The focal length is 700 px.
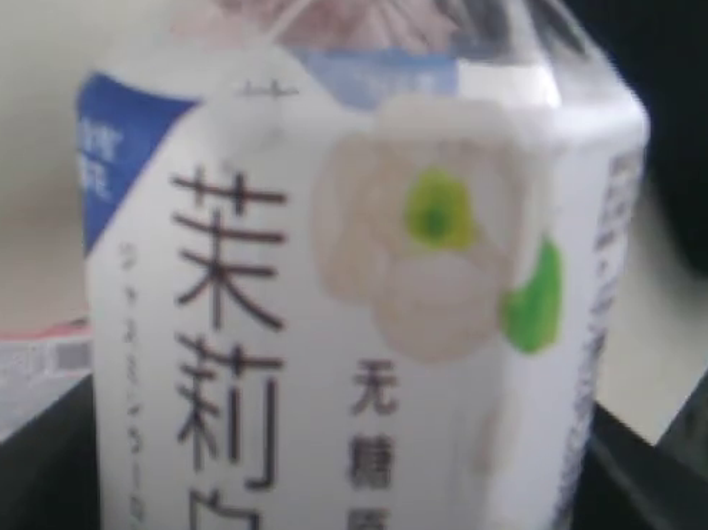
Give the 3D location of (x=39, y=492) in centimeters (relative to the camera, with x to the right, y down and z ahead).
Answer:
(-3.0, 2.1, 6.7)

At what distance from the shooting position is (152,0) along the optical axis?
1.201 ft

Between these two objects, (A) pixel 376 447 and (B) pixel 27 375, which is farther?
(B) pixel 27 375

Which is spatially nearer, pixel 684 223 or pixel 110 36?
pixel 110 36

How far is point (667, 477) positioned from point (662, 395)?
56.5cm

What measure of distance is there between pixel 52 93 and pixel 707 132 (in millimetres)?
510

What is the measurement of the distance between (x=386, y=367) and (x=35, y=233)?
11.53 inches

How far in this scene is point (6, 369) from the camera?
0.790ft

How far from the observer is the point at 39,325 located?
30.6 centimetres

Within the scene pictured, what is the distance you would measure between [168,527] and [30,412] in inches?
7.88

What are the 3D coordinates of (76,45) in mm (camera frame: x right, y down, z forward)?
(-136, -108, 337)

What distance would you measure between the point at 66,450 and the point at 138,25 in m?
0.320

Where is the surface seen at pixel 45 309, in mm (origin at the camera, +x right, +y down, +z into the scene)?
(-136, 19, 308)

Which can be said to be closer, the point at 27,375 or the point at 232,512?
the point at 232,512

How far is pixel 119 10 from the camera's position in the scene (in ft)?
1.160

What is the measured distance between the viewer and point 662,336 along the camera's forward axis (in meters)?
0.601

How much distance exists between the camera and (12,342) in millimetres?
250

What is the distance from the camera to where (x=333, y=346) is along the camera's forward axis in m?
0.056

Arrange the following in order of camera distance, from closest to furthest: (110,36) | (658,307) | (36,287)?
1. (36,287)
2. (110,36)
3. (658,307)

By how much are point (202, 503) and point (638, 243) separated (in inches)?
23.52

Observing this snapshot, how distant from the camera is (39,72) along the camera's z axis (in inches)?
12.75

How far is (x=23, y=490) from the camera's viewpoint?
6.6cm

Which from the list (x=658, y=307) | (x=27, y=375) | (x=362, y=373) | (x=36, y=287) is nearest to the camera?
(x=362, y=373)
